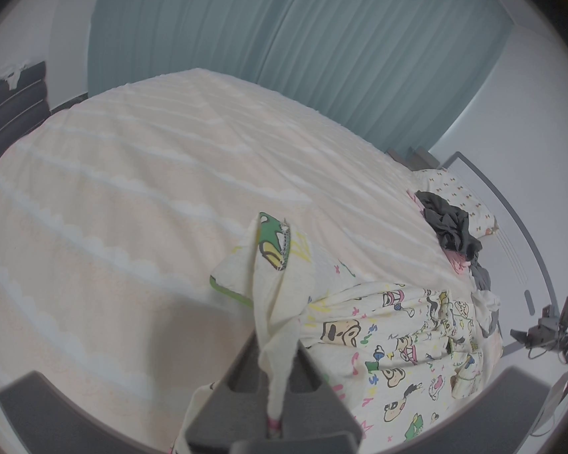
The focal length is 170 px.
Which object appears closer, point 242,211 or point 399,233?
point 242,211

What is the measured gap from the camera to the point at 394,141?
141.7 centimetres

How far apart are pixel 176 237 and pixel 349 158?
0.56 metres

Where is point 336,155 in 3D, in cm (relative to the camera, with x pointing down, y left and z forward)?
(-20.7, -15.0, 46.8)

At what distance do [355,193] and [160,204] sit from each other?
361 mm

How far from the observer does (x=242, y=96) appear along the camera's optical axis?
484 mm

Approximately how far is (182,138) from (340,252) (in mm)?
288

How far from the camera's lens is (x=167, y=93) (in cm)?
33.5

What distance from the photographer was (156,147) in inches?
7.56

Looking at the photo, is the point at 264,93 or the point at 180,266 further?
the point at 264,93

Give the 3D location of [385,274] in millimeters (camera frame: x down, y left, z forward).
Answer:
(69, -153, 231)

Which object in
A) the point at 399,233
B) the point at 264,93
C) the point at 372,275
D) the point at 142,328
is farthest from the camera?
the point at 264,93

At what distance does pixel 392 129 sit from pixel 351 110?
44.2 centimetres

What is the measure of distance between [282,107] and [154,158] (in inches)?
24.92

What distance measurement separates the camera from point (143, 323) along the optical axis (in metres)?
0.09

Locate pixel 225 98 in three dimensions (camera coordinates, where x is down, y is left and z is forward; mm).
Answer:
(-399, 171, 441)

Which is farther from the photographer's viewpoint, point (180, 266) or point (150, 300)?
point (180, 266)

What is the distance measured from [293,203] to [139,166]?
201mm

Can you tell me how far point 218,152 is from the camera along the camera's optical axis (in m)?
0.24

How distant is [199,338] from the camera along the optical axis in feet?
0.32

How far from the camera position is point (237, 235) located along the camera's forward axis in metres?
0.17

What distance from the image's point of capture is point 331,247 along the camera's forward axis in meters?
0.21

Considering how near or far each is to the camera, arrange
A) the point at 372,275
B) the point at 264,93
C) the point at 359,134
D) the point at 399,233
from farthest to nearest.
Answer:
1. the point at 359,134
2. the point at 264,93
3. the point at 399,233
4. the point at 372,275
